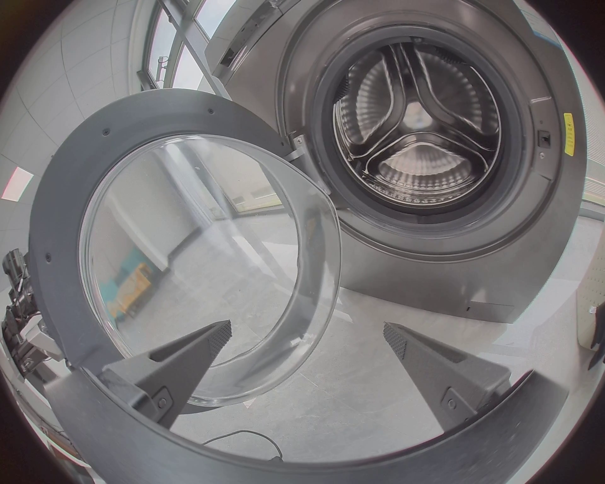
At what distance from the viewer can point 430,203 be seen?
0.909 feet

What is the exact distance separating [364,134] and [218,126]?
44.6 cm

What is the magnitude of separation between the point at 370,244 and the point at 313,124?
27.3 cm

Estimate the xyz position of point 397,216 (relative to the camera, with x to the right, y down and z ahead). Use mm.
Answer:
(190, -53, 300)

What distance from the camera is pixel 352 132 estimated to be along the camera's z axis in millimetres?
468

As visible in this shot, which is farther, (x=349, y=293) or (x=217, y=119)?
(x=349, y=293)

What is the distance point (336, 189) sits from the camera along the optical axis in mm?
305

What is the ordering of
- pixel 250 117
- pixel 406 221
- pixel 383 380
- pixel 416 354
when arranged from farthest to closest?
pixel 383 380 → pixel 406 221 → pixel 250 117 → pixel 416 354

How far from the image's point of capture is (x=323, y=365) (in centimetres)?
42.9

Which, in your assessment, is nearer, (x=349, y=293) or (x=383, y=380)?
(x=383, y=380)

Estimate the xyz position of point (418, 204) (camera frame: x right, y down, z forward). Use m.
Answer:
(0.242, -0.080, 0.295)

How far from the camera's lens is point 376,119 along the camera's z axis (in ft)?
1.259

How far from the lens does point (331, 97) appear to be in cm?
19.9

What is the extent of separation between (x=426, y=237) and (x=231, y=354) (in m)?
0.811

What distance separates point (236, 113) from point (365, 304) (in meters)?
0.614

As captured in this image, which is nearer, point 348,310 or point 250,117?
point 250,117

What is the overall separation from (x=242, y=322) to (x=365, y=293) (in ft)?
1.943

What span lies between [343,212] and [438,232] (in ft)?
0.622

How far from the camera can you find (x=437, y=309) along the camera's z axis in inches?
14.18

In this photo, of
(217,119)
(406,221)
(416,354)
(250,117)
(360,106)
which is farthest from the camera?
(360,106)

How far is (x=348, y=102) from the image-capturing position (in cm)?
40.2

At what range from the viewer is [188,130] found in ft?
0.490

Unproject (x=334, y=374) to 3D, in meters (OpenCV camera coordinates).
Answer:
(0.094, 0.387, 0.395)
